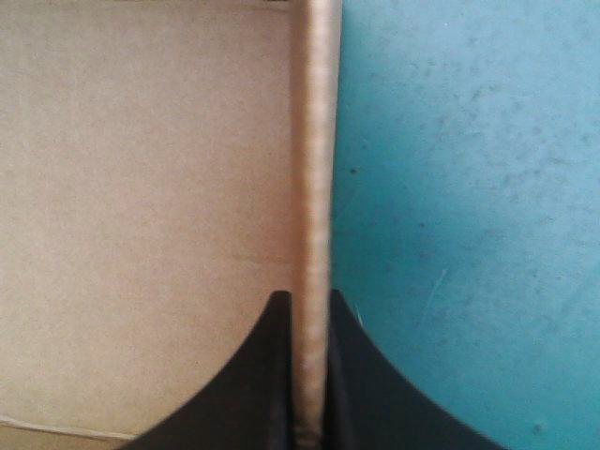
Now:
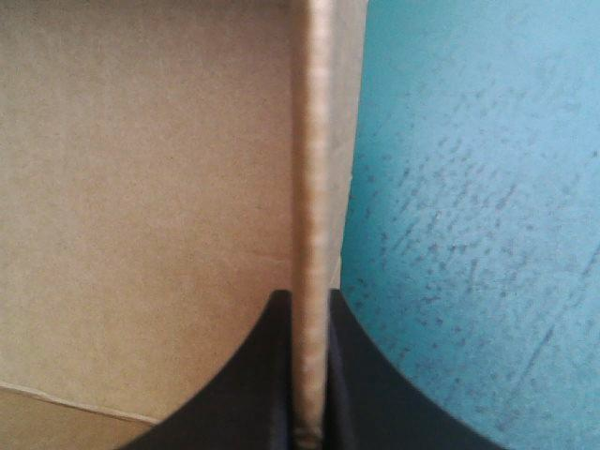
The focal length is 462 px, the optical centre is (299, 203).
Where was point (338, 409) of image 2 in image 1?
on the gripper
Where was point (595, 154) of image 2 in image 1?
out of view
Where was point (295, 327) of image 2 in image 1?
on the gripper
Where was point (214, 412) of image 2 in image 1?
on the gripper
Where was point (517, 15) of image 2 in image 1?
out of view
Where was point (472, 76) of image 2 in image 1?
out of view
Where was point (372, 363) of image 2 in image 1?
on the gripper
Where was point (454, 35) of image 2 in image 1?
out of view
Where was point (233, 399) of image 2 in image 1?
on the gripper
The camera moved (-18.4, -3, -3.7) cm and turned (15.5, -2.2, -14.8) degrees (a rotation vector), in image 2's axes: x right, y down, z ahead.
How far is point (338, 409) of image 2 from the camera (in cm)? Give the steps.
Match in image 1: it moves with the camera, so can't triangulate
Depth ~ 7.1 cm
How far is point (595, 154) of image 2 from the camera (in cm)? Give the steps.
Match in image 1: out of view, so can't triangulate
Depth ~ 23.2 cm
